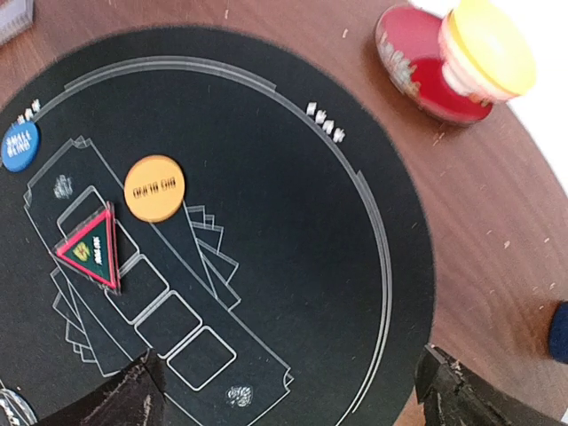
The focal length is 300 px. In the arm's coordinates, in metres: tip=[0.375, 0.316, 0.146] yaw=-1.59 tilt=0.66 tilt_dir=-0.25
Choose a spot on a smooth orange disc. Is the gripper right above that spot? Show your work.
Smooth orange disc: at (154, 185)
Going straight down, the gripper lands at: (264, 322)
Offset right in the picture: about -0.085 m
Offset up in the picture: about 0.101 m
Picture right, in the arm's axes = (cos(yaw), sin(yaw)) = (cos(-1.59), sin(-1.59)) = (-0.019, -1.000)
Picture up, in the arm's axes = (-sin(yaw), cos(yaw)) = (1.000, -0.019)
Move = offset right * picture right + offset up * picture up = -0.085 * (-0.019, -1.000) + 0.101 * (1.000, -0.019) = (0.103, 0.083) m
Goal = tip + move = (0.375, 0.316) + (0.103, 0.083) = (0.478, 0.399) m
Distance to move = sqrt(0.103^2 + 0.083^2) = 0.132 m
Lined up (within 0.02 m)? 0.132 >= 0.02, so no
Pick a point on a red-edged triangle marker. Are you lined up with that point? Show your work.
Red-edged triangle marker: at (87, 250)
Going straight down, the gripper lands at: (264, 322)
Offset right in the picture: about -0.139 m
Offset up in the picture: about 0.049 m
Picture right, in the arm's axes = (cos(yaw), sin(yaw)) = (cos(-1.59), sin(-1.59)) = (-0.019, -1.000)
Picture up, in the arm's axes = (-sin(yaw), cos(yaw)) = (1.000, -0.019)
Move = offset right * picture right + offset up * picture up = -0.139 * (-0.019, -1.000) + 0.049 * (1.000, -0.019) = (0.052, 0.138) m
Goal = tip + move = (0.375, 0.316) + (0.052, 0.138) = (0.427, 0.454) m
Distance to move = sqrt(0.052^2 + 0.138^2) = 0.147 m
Lined up (within 0.02 m)? 0.147 >= 0.02, so no
